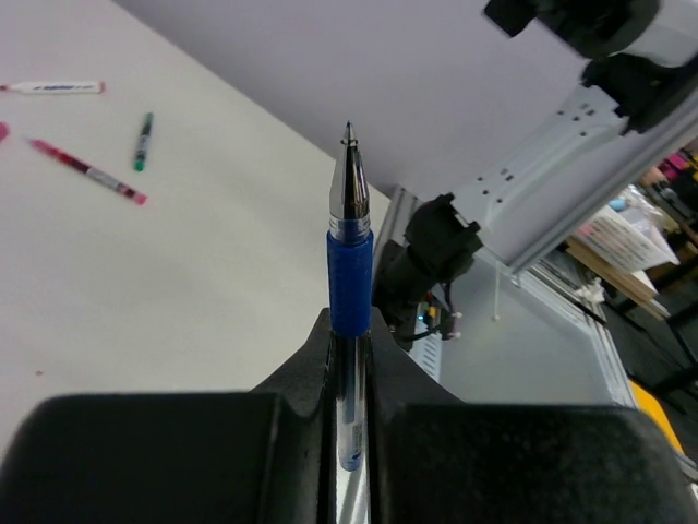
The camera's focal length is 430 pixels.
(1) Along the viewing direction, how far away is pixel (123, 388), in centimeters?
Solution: Maybe 31.8 centimeters.
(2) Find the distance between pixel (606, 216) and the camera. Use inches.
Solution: It's roughly 36.4 inches from the lens.
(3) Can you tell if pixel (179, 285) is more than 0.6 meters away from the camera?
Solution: No
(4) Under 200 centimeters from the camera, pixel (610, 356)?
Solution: Yes
